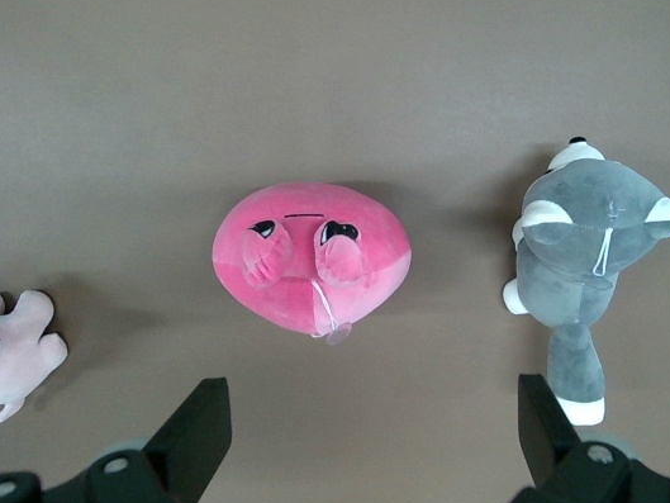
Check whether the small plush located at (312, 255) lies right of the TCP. no
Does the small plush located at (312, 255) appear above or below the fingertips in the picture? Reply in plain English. In the picture, the small plush located at (312, 255) is above the fingertips.
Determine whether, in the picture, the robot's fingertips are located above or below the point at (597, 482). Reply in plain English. The robot's fingertips appear above the point at (597, 482) in the picture.
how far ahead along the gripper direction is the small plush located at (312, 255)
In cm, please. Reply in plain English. To be level with the small plush located at (312, 255), the gripper must still advance 23.7 cm.
